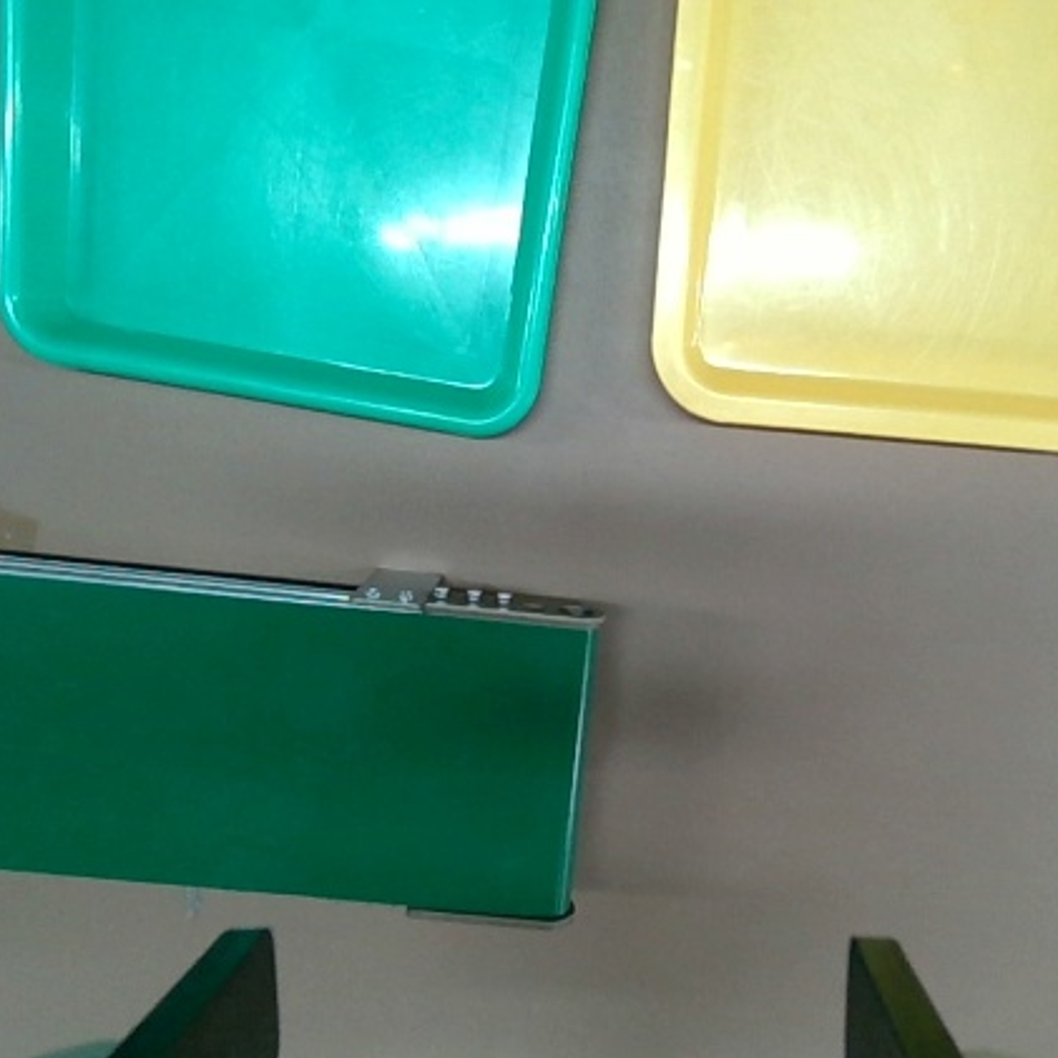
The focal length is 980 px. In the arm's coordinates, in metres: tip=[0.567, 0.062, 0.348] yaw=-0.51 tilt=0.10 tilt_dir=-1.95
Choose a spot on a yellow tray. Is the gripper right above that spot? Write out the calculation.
Yellow tray: pixel (948, 214)
Where the gripper would land: (597, 574)
Gap right in the picture ≈ 0.172 m
Gap up in the picture ≈ 0.174 m
Picture right, in the arm's axes = (cos(yaw), sin(yaw)) = (cos(-0.51), sin(-0.51)) = (0.873, -0.488)
Picture up, in the arm's axes = (-sin(yaw), cos(yaw)) = (0.488, 0.873)
Move = gap right * picture right + gap up * picture up = 0.172 * (0.873, -0.488) + 0.174 * (0.488, 0.873) = (0.235, 0.068) m
Goal = tip + move = (0.567, 0.062) + (0.235, 0.068) = (0.802, 0.130) m
Length of the move = sqrt(0.235^2 + 0.068^2) = 0.245 m
Lined up (within 0.02 m)? 0.245 >= 0.02, so no
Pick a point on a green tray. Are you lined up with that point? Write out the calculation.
Green tray: pixel (295, 202)
Where the gripper would land: (597, 574)
Gap right in the picture ≈ -0.139 m
Gap up in the picture ≈ 0.183 m
Picture right, in the arm's axes = (cos(yaw), sin(yaw)) = (cos(-0.51), sin(-0.51)) = (0.873, -0.488)
Picture up, in the arm's axes = (-sin(yaw), cos(yaw)) = (0.488, 0.873)
Move = gap right * picture right + gap up * picture up = -0.139 * (0.873, -0.488) + 0.183 * (0.488, 0.873) = (-0.032, 0.228) m
Goal = tip + move = (0.567, 0.062) + (-0.032, 0.228) = (0.535, 0.290) m
Length of the move = sqrt((-0.032)^2 + 0.228^2) = 0.230 m
Lined up (within 0.02 m)? 0.230 >= 0.02, so no
